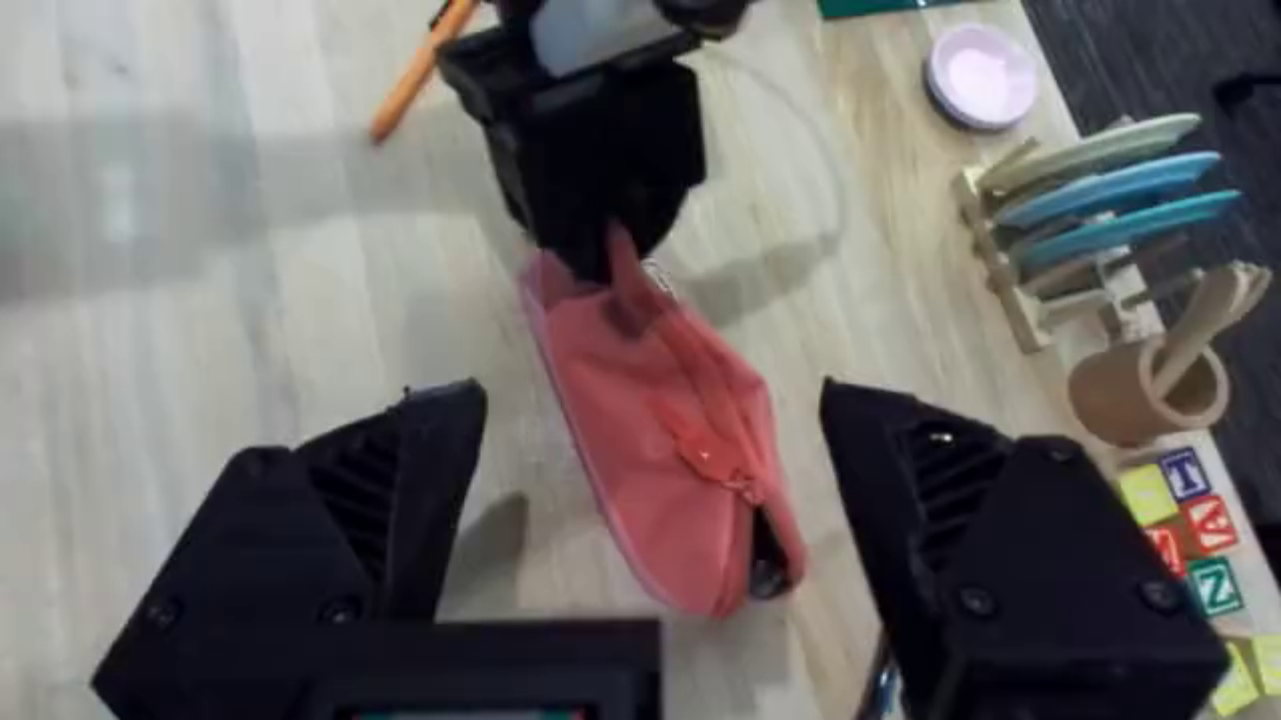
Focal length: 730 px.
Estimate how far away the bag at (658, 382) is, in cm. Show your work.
Real size ≈ 17.7 cm
Edge pixels: (609, 251), (742, 602)
Size in pixels = √((742 − 609)² + (602 − 251)²) = 375 px
Depth = focal length × real size ÷ size in pixels = 730 × 17.7 ÷ 375 = 34.5 cm
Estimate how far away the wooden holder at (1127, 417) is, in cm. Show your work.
Real size ≈ 5.5 cm
Edge pixels: (1136, 342), (1162, 434)
Size in pixels = √((1162 − 1136)² + (434 − 342)²) = 96 px
Depth = focal length × real size ÷ size in pixels = 730 × 5.5 ÷ 96 = 41.8 cm
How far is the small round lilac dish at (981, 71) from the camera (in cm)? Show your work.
Real size ≈ 7.8 cm
Edge pixels: (930, 52), (1031, 102)
Size in pixels = √((1031 − 930)² + (102 − 52)²) = 113 px
Depth = focal length × real size ÷ size in pixels = 730 × 7.8 ÷ 113 = 50.4 cm
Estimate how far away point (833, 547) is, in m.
0.417
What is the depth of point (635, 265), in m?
0.350
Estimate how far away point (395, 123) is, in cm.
43.7
